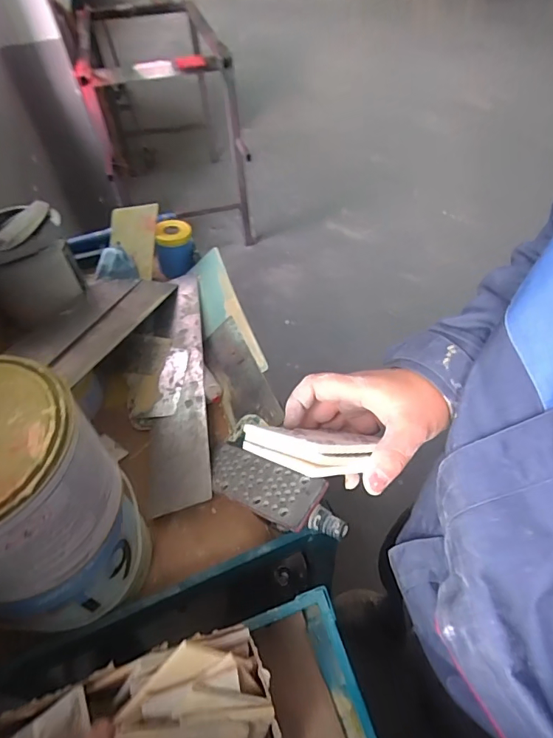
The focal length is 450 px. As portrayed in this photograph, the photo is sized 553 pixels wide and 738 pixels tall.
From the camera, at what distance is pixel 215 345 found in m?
0.756

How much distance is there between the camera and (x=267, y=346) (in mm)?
1786

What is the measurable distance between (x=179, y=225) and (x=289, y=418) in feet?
2.124

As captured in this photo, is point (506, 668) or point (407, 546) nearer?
point (506, 668)

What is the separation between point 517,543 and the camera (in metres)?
0.256

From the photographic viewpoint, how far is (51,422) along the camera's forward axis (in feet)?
1.148

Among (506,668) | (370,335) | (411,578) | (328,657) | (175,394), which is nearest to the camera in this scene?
(506,668)

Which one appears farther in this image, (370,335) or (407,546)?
(370,335)

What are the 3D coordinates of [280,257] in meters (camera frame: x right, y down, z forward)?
(0.017, -0.499, 1.984)

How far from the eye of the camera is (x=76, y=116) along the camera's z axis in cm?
179.2

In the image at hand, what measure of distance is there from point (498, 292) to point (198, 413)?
435mm

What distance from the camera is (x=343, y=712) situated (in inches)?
18.39

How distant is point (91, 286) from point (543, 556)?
0.856 m

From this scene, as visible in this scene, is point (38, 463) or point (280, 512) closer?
point (38, 463)

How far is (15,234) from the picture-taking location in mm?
744

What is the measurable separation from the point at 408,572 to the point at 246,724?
0.175m

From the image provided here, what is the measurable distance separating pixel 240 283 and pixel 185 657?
5.284 feet

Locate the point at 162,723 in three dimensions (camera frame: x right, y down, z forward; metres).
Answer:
(-0.086, 0.267, 0.348)

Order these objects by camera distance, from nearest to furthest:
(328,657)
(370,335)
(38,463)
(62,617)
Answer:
(38,463), (62,617), (328,657), (370,335)

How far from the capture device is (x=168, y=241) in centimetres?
84.7

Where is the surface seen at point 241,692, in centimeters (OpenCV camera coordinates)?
(-2.9, 26.3, 37.3)

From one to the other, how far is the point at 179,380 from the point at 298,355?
44.36 inches

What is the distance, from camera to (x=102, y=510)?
0.405 m
